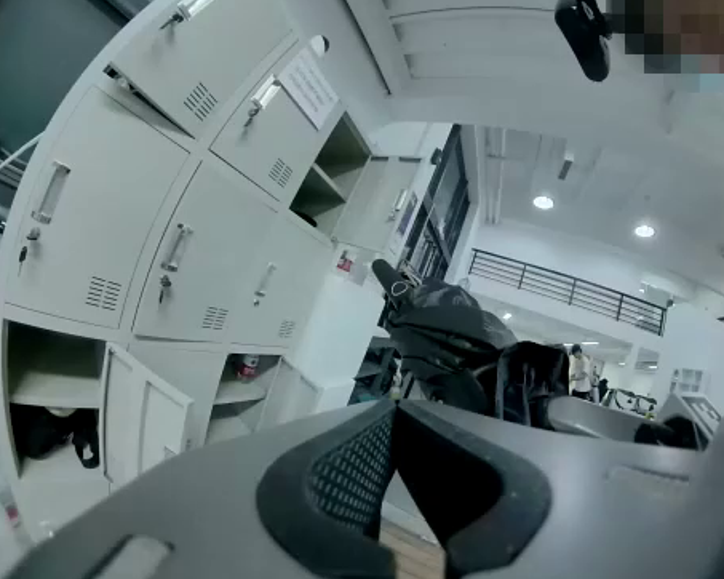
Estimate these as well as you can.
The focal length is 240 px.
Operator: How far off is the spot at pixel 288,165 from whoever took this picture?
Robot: 648 millimeters.
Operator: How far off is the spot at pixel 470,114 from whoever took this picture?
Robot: 1247 millimeters.
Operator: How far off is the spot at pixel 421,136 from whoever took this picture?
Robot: 1992 millimeters.
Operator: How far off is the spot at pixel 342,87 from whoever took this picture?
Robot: 1142 millimeters.
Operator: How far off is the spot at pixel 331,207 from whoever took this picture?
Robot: 1011 millimeters.
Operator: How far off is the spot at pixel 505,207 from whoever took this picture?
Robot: 5113 millimeters.
